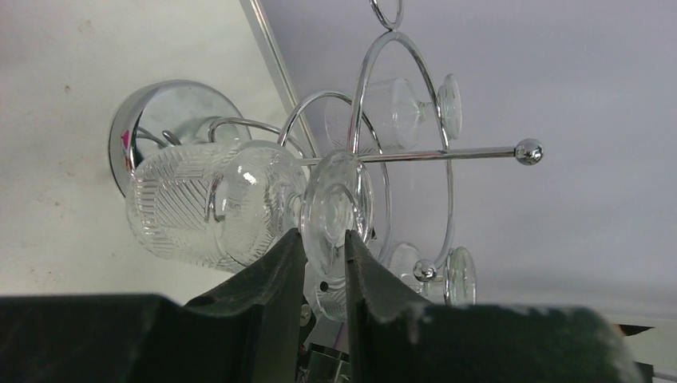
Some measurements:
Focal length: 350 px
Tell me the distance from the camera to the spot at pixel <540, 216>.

50.4 centimeters

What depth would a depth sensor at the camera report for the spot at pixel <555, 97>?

39.9 centimeters

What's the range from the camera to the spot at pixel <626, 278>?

51.1 centimeters

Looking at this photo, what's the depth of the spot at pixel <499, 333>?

3.2 centimeters

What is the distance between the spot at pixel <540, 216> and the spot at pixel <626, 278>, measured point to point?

16.3 centimeters

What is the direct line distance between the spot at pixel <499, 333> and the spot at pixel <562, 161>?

49.5 centimeters

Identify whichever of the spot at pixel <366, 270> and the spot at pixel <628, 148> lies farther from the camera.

The spot at pixel <628, 148>

